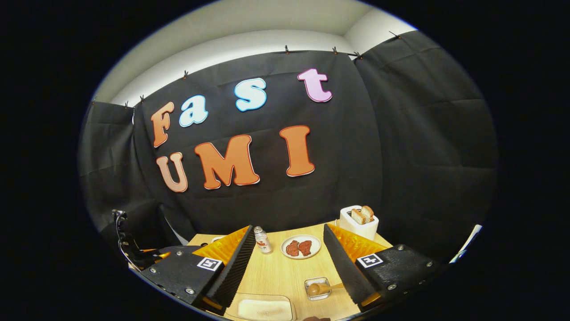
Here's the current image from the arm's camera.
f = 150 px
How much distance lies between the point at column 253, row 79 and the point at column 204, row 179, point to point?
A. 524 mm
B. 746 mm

B.

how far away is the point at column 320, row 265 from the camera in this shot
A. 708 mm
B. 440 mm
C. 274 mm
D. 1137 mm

B.

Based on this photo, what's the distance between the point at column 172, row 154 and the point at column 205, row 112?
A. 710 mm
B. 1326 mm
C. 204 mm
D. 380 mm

D.

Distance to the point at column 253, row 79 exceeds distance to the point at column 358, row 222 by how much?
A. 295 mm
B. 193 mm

B.

